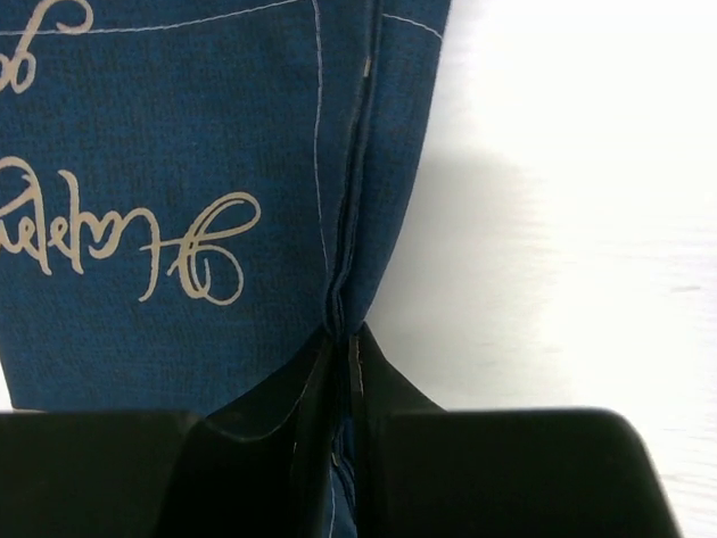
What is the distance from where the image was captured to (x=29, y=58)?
0.450ft

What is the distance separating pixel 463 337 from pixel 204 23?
0.402ft

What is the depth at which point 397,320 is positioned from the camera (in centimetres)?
14.7

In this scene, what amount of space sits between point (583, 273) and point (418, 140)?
6.3 cm

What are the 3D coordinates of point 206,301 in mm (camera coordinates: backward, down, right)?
(-147, 11, -50)

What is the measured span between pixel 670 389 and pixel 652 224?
52 millimetres

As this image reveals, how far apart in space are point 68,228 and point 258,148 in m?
0.070

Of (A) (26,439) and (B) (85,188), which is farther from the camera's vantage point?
(B) (85,188)

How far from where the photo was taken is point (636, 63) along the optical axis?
4.54 inches

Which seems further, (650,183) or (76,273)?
(76,273)

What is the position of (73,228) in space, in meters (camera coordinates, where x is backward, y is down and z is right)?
(-0.146, -0.013, -0.093)

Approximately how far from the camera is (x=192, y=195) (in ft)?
0.459

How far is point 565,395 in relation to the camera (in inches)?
5.62

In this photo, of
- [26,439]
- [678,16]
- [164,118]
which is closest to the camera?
[26,439]

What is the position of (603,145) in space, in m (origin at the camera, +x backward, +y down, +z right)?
(-0.122, -0.034, 0.067)

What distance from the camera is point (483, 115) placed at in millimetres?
126

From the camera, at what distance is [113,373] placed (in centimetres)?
15.6

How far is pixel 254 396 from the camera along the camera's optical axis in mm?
87

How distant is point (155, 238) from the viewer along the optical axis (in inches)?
5.69

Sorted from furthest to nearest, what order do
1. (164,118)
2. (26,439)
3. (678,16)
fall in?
(164,118), (678,16), (26,439)
